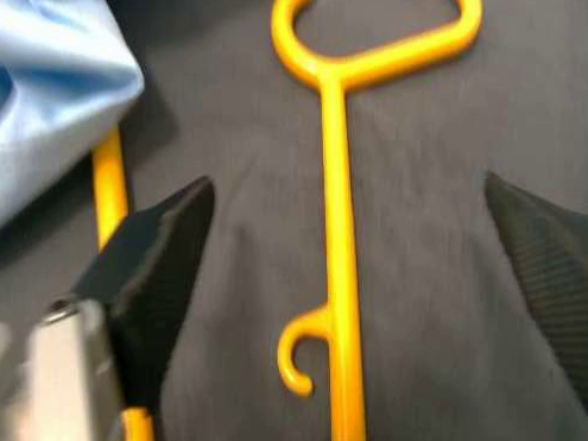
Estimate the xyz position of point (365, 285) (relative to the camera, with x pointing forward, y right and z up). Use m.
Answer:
(0.158, 0.029, -0.020)

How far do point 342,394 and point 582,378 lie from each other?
0.075 m

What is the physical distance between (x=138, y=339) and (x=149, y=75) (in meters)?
0.134

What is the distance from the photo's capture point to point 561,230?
0.092 meters

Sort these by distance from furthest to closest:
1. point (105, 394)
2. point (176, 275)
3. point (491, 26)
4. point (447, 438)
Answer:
point (491, 26) → point (447, 438) → point (176, 275) → point (105, 394)

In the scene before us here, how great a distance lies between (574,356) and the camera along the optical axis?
0.288 feet

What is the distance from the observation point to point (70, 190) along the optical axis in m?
0.176

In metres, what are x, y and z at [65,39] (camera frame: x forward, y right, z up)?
(0.152, -0.089, 0.053)

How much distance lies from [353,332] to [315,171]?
0.057 metres

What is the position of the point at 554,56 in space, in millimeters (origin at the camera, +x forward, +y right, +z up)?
(187, 133, 63)

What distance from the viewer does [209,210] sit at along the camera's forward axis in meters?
0.126

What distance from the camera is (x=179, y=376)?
0.491ft

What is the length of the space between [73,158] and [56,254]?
32 millimetres

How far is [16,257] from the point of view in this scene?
0.550 feet

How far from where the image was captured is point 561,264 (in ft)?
0.296

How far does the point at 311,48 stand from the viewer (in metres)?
0.192

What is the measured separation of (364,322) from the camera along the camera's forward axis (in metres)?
0.153

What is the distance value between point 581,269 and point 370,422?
85 millimetres

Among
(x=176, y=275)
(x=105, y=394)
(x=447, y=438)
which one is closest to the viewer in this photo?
(x=105, y=394)

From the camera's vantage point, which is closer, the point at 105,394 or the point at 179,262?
the point at 105,394

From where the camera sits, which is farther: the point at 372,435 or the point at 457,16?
the point at 457,16

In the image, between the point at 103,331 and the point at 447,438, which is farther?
the point at 447,438
